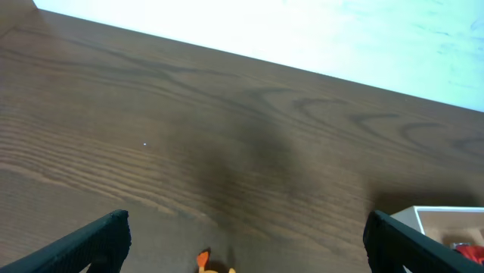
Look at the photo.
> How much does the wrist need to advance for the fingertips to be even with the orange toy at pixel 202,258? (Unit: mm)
Still 142mm.
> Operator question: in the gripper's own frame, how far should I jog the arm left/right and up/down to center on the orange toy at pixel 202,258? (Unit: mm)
Shift 54mm to the left and 205mm down.
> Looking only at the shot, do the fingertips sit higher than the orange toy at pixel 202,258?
Yes.
